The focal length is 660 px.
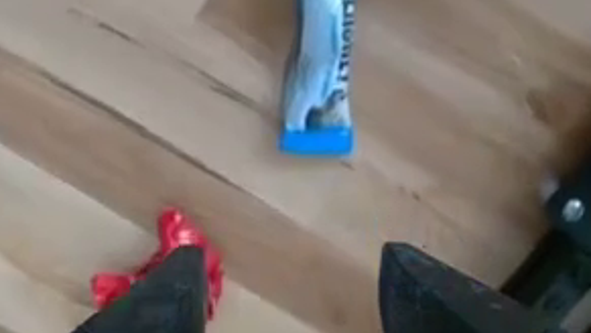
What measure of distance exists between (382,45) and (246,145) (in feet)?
0.251

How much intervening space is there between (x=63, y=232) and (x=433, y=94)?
0.188m

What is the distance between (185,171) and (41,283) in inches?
3.73

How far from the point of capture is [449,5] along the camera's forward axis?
0.297 meters

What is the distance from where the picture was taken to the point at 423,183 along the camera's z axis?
1.061 feet

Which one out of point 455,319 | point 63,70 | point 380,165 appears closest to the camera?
point 455,319

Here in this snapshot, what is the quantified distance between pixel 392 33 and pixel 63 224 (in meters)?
0.179

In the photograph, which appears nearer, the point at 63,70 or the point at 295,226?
the point at 63,70

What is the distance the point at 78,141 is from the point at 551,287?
0.767 feet

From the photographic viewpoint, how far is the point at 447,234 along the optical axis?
33.3cm

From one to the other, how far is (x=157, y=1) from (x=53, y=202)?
4.26 inches

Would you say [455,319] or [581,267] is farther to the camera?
[581,267]

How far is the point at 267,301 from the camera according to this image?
0.336m

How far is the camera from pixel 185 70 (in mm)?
295

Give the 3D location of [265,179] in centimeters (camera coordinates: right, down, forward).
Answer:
(-1.5, 0.6, 31.5)

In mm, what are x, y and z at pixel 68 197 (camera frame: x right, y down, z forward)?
(-109, 15, 309)

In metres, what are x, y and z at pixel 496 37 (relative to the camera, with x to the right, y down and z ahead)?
(0.090, -0.058, 0.304)

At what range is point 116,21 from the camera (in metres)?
0.285

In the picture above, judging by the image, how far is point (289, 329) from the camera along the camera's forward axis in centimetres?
34.2

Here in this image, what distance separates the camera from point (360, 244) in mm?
331

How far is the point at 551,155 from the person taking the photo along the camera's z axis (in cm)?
32.5

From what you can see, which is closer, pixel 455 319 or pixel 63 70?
pixel 455 319

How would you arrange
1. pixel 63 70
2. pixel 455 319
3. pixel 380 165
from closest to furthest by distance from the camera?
1. pixel 455 319
2. pixel 63 70
3. pixel 380 165
